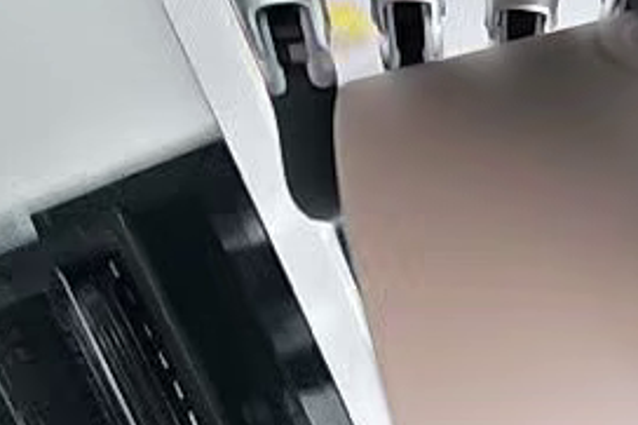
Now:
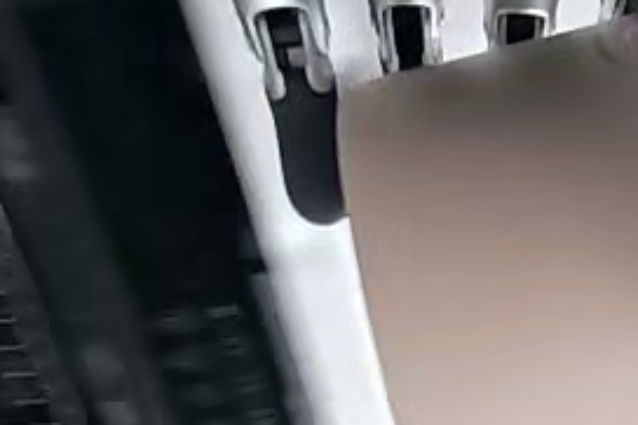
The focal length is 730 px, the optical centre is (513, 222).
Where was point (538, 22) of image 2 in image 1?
on the gripper
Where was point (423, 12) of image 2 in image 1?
on the gripper
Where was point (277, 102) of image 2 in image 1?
on the gripper
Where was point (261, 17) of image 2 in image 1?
on the gripper
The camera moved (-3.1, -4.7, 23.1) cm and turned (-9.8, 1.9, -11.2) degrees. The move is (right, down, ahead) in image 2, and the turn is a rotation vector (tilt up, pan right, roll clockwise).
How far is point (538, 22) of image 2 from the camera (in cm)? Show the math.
Match in image 1: it moves with the camera, so can't triangulate
Depth by eye ≈ 14.6 cm
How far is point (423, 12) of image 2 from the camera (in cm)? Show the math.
Match in image 1: it moves with the camera, so can't triangulate
Depth by eye ≈ 13.7 cm
